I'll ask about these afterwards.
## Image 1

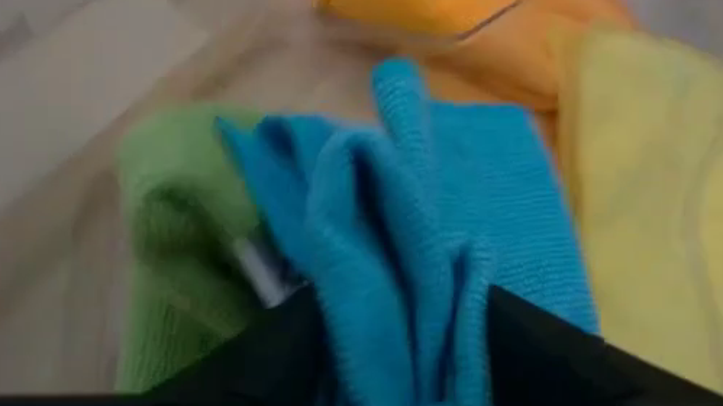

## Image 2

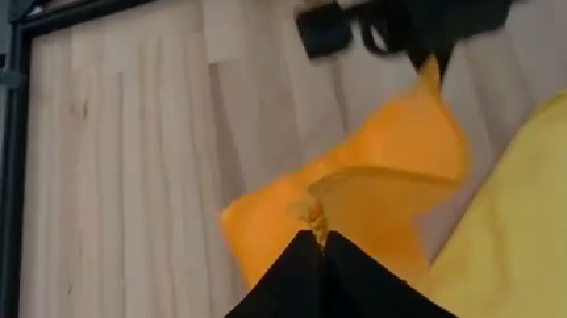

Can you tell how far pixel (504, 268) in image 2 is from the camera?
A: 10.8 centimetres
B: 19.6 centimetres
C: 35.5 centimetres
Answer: C: 35.5 centimetres
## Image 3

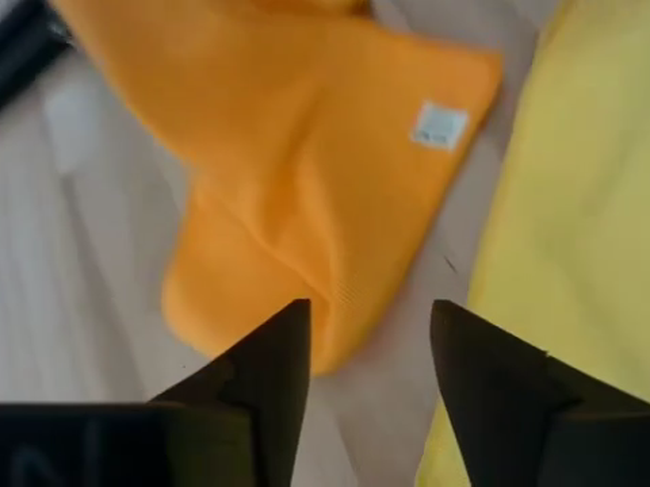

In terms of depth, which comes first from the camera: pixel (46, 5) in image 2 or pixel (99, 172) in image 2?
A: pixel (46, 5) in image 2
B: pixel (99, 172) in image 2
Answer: B: pixel (99, 172) in image 2
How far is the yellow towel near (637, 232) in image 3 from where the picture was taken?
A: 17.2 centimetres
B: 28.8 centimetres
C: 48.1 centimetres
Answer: A: 17.2 centimetres
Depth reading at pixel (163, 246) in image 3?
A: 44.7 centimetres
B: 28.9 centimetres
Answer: B: 28.9 centimetres
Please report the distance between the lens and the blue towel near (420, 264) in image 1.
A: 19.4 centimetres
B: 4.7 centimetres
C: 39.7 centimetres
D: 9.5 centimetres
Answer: D: 9.5 centimetres
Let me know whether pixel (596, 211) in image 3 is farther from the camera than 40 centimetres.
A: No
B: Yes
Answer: A: No
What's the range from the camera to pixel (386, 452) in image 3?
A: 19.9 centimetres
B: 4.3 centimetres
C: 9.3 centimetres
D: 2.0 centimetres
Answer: A: 19.9 centimetres
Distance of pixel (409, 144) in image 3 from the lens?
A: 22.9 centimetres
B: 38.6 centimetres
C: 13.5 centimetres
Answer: A: 22.9 centimetres
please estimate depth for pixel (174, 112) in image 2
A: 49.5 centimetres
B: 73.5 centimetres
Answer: A: 49.5 centimetres
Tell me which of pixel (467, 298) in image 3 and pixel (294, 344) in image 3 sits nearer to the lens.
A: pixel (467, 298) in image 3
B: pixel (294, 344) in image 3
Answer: B: pixel (294, 344) in image 3
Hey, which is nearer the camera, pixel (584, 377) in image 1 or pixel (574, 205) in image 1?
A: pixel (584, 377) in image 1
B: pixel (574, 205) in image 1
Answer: A: pixel (584, 377) in image 1
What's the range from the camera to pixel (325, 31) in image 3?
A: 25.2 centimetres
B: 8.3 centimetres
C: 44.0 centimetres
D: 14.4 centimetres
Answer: A: 25.2 centimetres
